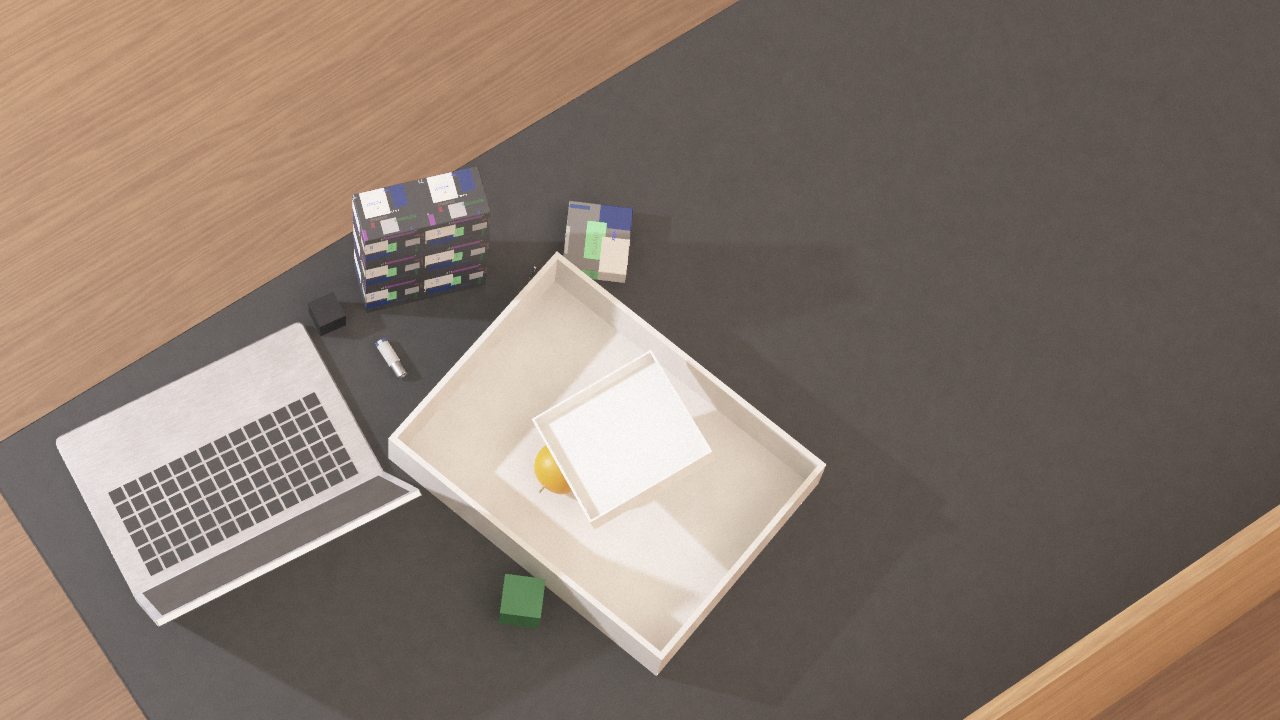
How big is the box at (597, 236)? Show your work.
Actual size ~ 9.0 cm
Opposite edges: (593, 278), (601, 205)
Size in the image = sqrt((601 - 593)**2 + (278 - 205)**2) = 73 px
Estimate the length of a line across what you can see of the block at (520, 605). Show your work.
Actual size ~ 5.6 cm
Opposite edges: (518, 625), (525, 576)
Size in the image = sqrt((525 - 518)**2 + (625 - 576)**2) = 49 px
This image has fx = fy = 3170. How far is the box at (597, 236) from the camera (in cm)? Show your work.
Distance = focal length * actual size / size in the image = 3170 * 9.0 / 73 = 390.8 cm
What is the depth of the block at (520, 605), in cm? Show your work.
Distance = focal length * actual size / size in the image = 3170 * 5.6 / 49 = 362.3 cm
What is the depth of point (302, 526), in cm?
353.4
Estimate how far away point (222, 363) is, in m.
3.672
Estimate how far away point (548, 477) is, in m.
3.611
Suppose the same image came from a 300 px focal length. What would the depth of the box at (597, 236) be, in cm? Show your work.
Distance = focal length * actual size / size in the image = 300 * 9.0 / 73 = 37.0 cm
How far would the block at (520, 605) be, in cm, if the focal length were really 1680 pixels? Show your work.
Distance = focal length * actual size / size in the image = 1680 * 5.6 / 49 = 192.0 cm
